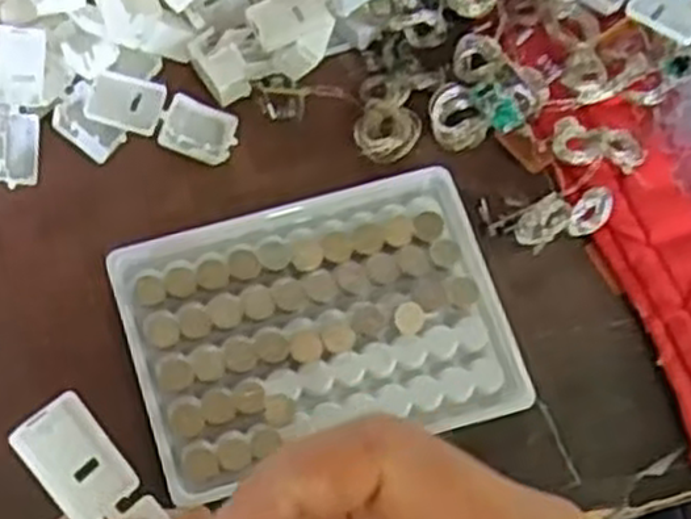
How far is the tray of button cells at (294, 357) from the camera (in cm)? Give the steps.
Edges: (139, 392), (495, 286)
Real size ~ 13.1 cm
Size in pixels = sqrt((495 - 139)**2 + (392 - 286)**2) = 371 px
Focal length ~ 970 px
Depth = focal length * real size / size in pixels = 970 * 13.1 / 371 = 34.3 cm
